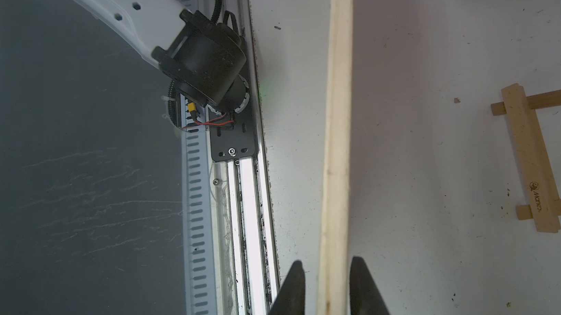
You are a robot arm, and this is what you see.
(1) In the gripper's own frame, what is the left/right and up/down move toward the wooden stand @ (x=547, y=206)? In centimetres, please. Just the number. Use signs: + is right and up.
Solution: (31.3, -12.0)
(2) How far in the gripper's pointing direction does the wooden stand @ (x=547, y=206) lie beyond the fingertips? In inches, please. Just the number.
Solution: 6.8
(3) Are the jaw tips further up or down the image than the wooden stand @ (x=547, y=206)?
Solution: down
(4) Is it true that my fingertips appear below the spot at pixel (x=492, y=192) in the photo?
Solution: yes
